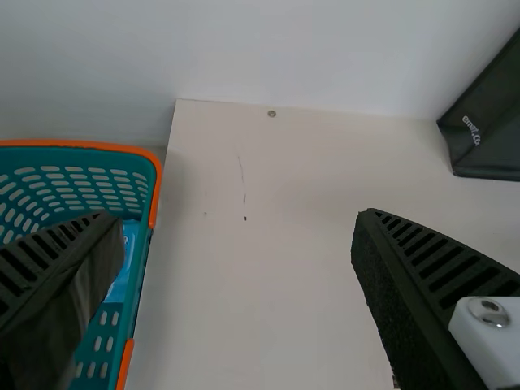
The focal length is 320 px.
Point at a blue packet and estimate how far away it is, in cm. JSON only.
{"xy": [131, 227], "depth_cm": 52.8}
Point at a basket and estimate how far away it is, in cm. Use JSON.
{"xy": [54, 180], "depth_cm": 50.1}
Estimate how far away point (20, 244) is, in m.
0.09
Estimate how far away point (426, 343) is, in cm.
6.5
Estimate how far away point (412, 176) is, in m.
0.53
